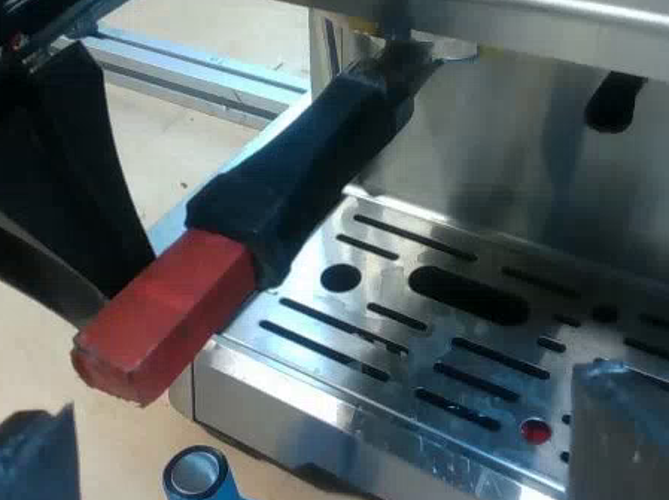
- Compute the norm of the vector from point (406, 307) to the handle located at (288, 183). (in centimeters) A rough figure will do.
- 17 cm
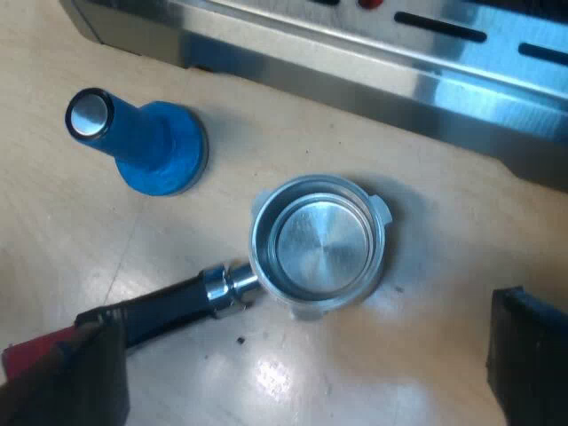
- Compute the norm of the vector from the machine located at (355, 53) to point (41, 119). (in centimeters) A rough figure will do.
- 20 cm
